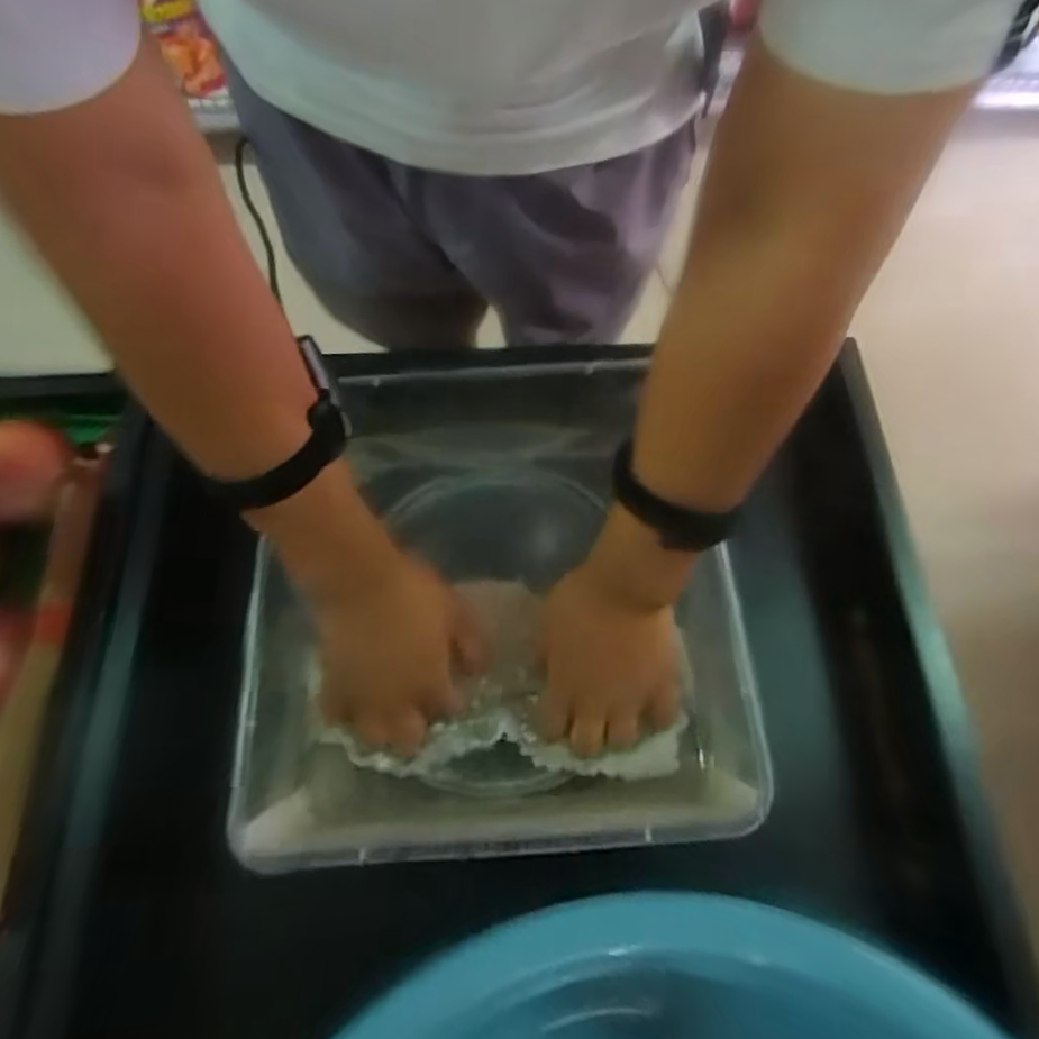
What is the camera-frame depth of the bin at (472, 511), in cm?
52.2
